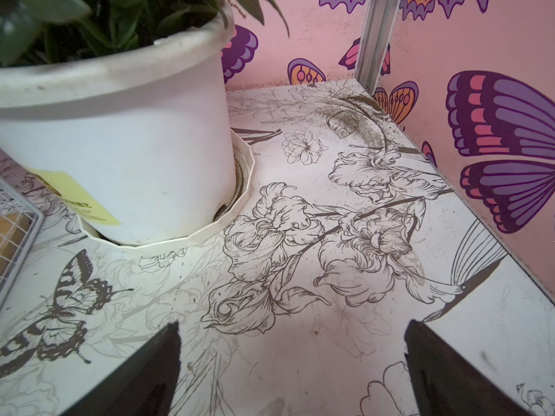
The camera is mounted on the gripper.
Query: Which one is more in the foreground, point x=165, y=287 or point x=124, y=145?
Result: point x=124, y=145
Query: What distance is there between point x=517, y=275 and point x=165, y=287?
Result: 11.3 in
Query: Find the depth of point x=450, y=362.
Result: 2.7 in
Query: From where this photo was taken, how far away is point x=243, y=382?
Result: 5.9 in
